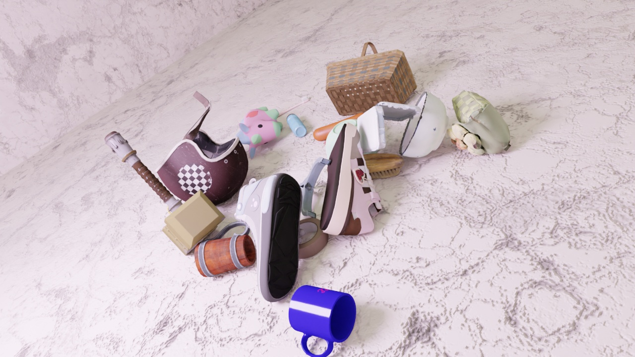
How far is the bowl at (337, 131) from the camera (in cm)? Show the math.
Opposite edges: (357, 120), (326, 155)
True size across the line of sight ~ 12.2 cm
Size in the image = sqrt((357 - 326)**2 + (155 - 120)**2) = 47 px
Focal length ~ 460 px
Distance from the camera = focal length * true size / size in the image = 460 * 12.2 / 47 = 119.4 cm
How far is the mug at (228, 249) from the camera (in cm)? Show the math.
Opposite edges: (194, 259), (253, 241)
True size across the line of sight ~ 13.5 cm
Size in the image = sqrt((253 - 194)**2 + (259 - 241)**2) = 62 px
Distance from the camera = focal length * true size / size in the image = 460 * 13.5 / 62 = 100.2 cm
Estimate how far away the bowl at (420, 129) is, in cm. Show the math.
Opposite edges: (438, 98), (411, 157)
True size across the line of sight ~ 14.9 cm
Size in the image = sqrt((438 - 411)**2 + (157 - 98)**2) = 65 px
Distance from the camera = focal length * true size / size in the image = 460 * 14.9 / 65 = 105.4 cm
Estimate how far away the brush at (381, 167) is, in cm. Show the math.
Opposite edges: (366, 165), (403, 163)
True size across the line of sight ~ 8.7 cm
Size in the image = sqrt((403 - 366)**2 + (165 - 163)**2) = 37 px
Distance from the camera = focal length * true size / size in the image = 460 * 8.7 / 37 = 108.2 cm
